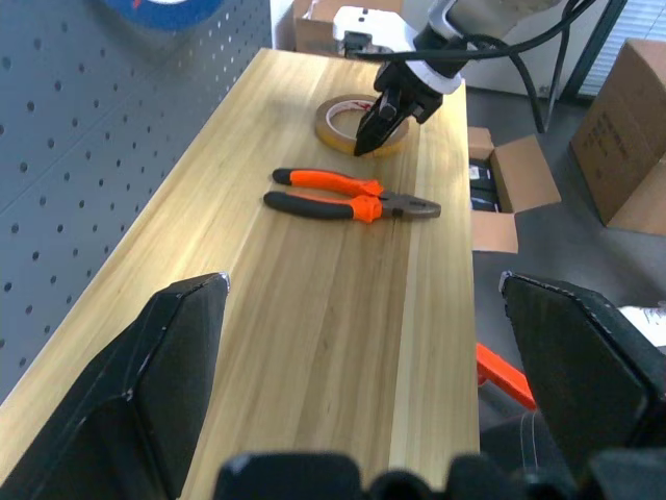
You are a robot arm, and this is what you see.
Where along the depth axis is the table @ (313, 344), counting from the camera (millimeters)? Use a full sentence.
The distance between the lens and the table @ (313, 344) is 286 millimeters.
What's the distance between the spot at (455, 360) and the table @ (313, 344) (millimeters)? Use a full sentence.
The spot at (455, 360) and the table @ (313, 344) are 99 millimeters apart.
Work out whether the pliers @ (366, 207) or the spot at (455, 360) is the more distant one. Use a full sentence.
When the pliers @ (366, 207) and the spot at (455, 360) are compared by camera distance, the farther is the pliers @ (366, 207).
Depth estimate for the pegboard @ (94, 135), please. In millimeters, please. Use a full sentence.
The pegboard @ (94, 135) appears at a camera distance of 282 millimeters.
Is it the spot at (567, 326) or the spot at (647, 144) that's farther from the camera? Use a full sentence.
For the spot at (567, 326) versus the spot at (647, 144), the deeper object is the spot at (647, 144).
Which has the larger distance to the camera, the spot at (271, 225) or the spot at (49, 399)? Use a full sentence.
Out of the spot at (271, 225) and the spot at (49, 399), the one further from the camera is the spot at (271, 225).
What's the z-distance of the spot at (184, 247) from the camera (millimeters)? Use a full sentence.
From where the picture was taken, the spot at (184, 247) is about 335 millimeters away.
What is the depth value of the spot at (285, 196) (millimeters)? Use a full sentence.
The spot at (285, 196) lies at roughly 368 millimeters from the camera.
